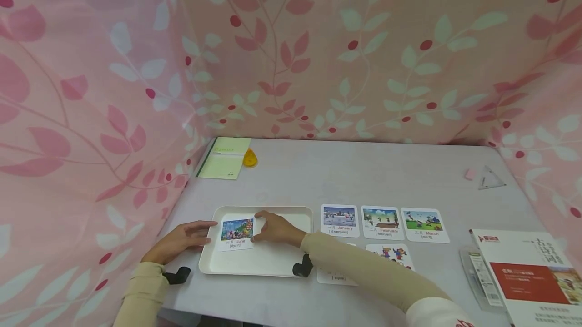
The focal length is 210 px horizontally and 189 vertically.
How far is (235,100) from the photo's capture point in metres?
0.678

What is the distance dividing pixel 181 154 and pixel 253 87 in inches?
11.97

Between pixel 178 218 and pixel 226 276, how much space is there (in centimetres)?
23.8

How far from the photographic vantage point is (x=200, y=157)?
2.498 feet

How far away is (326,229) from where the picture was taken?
22.20 inches

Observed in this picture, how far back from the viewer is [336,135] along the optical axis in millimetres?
773

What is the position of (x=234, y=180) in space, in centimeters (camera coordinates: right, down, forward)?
(-19.2, 6.2, 69.2)

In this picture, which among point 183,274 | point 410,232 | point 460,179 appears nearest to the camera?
point 183,274

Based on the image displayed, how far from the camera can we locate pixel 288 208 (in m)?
0.590

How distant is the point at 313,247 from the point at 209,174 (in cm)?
46.1

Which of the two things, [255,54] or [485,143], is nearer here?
[255,54]

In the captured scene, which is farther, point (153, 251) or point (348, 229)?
point (348, 229)

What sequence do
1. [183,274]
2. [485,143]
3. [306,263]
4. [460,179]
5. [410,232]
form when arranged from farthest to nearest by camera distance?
[485,143] > [460,179] > [410,232] > [183,274] > [306,263]

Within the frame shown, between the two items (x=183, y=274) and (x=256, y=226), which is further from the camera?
(x=256, y=226)

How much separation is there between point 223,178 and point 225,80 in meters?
0.334

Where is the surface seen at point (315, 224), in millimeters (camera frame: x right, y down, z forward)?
(60, 181, 574)

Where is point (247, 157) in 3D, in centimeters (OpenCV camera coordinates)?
(-15.7, -2.5, 74.3)

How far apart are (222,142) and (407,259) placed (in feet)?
2.343

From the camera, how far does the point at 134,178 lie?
467mm

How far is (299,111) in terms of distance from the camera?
0.689m

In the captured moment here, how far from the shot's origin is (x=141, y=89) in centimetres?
44.6

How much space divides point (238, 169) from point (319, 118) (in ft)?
1.094

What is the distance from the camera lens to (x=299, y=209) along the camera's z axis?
0.590 metres
